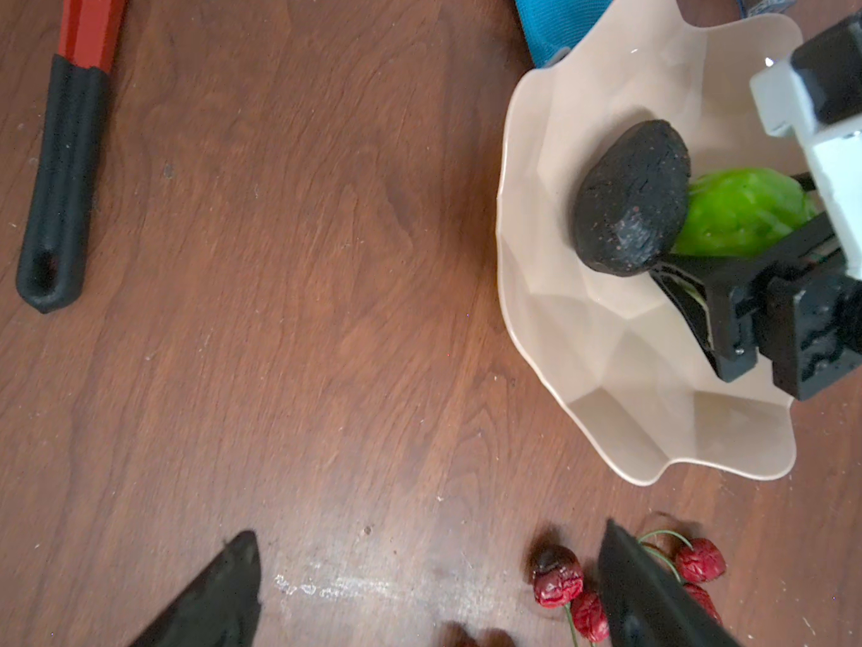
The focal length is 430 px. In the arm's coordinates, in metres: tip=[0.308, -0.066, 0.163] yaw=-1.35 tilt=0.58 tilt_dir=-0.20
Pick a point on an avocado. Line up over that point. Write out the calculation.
Avocado: at (634, 196)
Where the gripper would land: (357, 416)
Offset right in the image: about 0.138 m
Offset up in the image: about 0.111 m
Image right, in the arm's axes = (cos(yaw), sin(yaw)) = (cos(-1.35), sin(-1.35)) = (0.219, -0.976)
Image up, in the arm's axes = (-sin(yaw), cos(yaw)) = (0.976, 0.219)
Move = offset right * image right + offset up * image up = 0.138 * (0.219, -0.976) + 0.111 * (0.976, 0.219) = (0.139, -0.110) m
New position = tip + move = (0.308, -0.066) + (0.139, -0.110) = (0.447, -0.176) m
Length of the move = sqrt(0.139^2 + (-0.110)^2) = 0.177 m
Lined up already (within 0.02 m)? 0.177 >= 0.02, so no
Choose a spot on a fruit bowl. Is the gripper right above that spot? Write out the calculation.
Fruit bowl: at (558, 317)
Where the gripper would land: (357, 416)
Offset right in the image: about 0.113 m
Offset up in the image: about 0.052 m
Image right, in the arm's axes = (cos(yaw), sin(yaw)) = (cos(-1.35), sin(-1.35)) = (0.219, -0.976)
Image up, in the arm's axes = (-sin(yaw), cos(yaw)) = (0.976, 0.219)
Move = offset right * image right + offset up * image up = 0.113 * (0.219, -0.976) + 0.052 * (0.976, 0.219) = (0.075, -0.099) m
New position = tip + move = (0.308, -0.066) + (0.075, -0.099) = (0.383, -0.165) m
Length of the move = sqrt(0.075^2 + (-0.099)^2) = 0.124 m
Lined up (within 0.02 m)? 0.124 >= 0.02, so no
